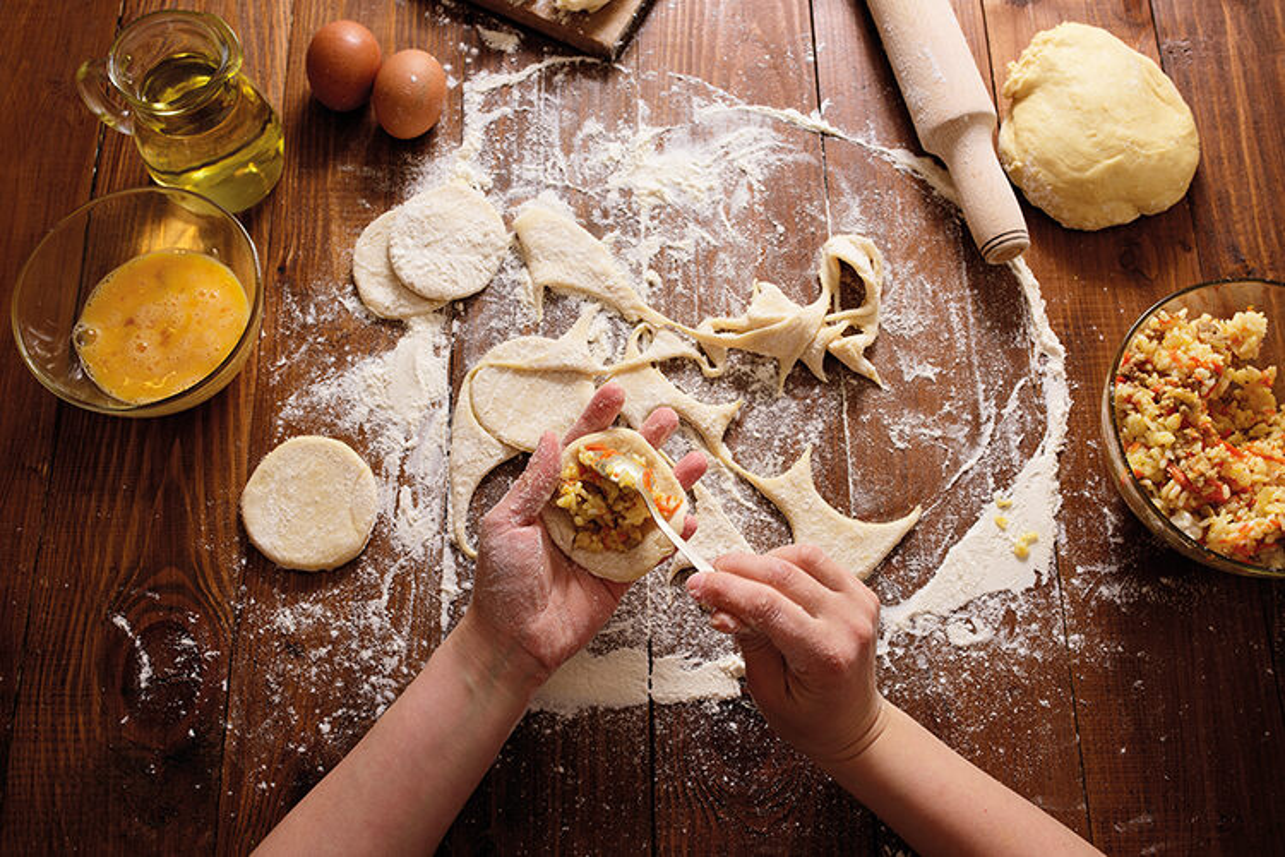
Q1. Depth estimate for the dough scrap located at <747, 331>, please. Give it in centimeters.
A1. 74.5

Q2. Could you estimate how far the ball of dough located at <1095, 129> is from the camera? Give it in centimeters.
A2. 75.5

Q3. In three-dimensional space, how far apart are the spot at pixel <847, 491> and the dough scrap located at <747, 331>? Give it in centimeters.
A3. 11.2

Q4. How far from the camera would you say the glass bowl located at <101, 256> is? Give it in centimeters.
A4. 74.0

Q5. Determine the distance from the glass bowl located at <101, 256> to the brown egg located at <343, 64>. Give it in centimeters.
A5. 18.4

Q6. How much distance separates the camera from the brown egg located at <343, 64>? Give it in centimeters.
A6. 74.9

